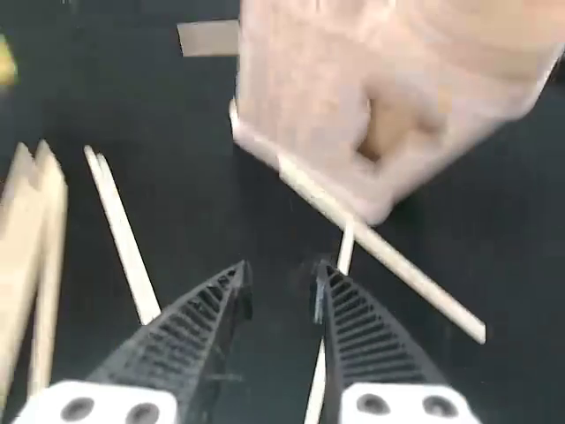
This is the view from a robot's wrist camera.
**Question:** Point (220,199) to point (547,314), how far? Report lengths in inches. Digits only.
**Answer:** 10

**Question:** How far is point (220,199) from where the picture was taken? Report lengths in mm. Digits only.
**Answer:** 294

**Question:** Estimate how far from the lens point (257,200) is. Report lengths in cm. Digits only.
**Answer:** 30

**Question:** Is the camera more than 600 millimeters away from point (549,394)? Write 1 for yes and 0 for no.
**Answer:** 0

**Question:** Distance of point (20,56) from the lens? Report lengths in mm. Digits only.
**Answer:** 305

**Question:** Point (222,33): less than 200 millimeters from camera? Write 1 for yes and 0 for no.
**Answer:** 0

